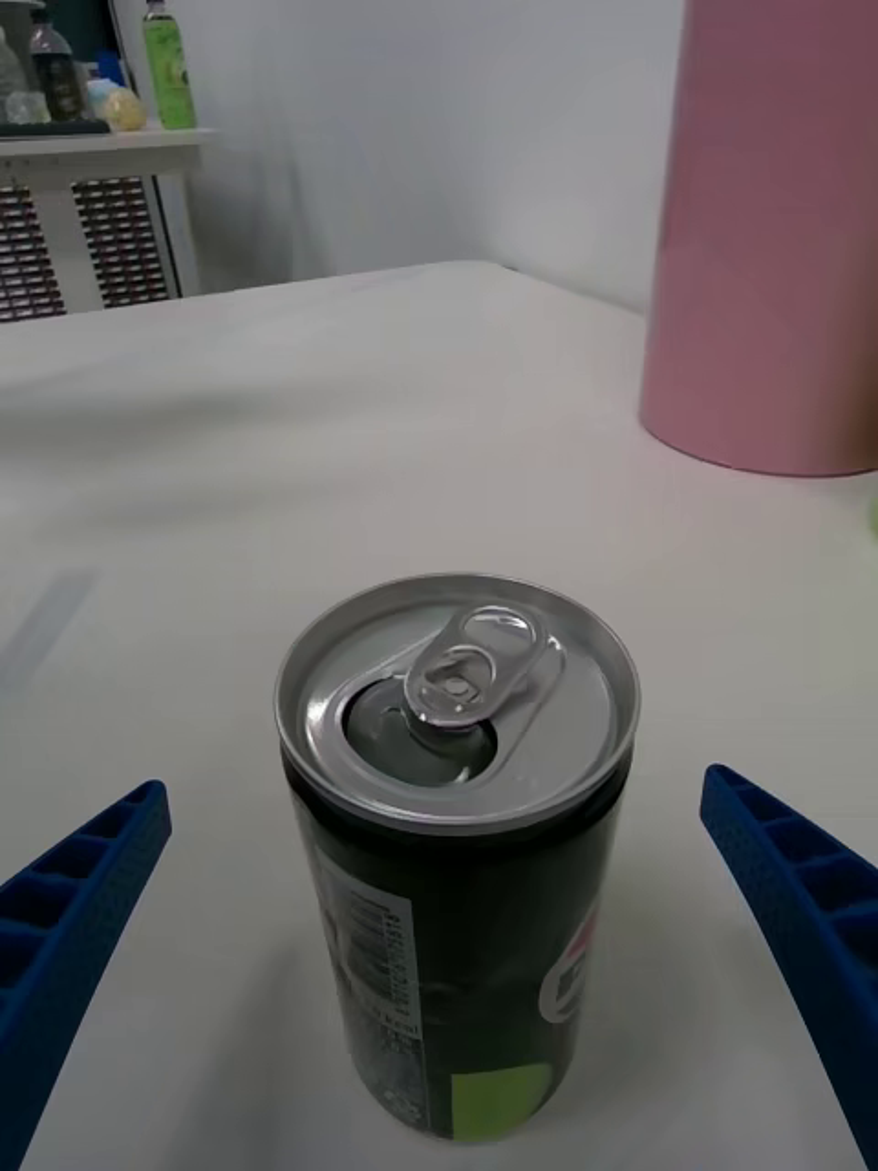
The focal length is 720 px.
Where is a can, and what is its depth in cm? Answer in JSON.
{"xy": [456, 822], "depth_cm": 8.6}
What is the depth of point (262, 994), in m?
0.168
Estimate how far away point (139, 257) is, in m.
2.288
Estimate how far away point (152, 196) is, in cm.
218.5
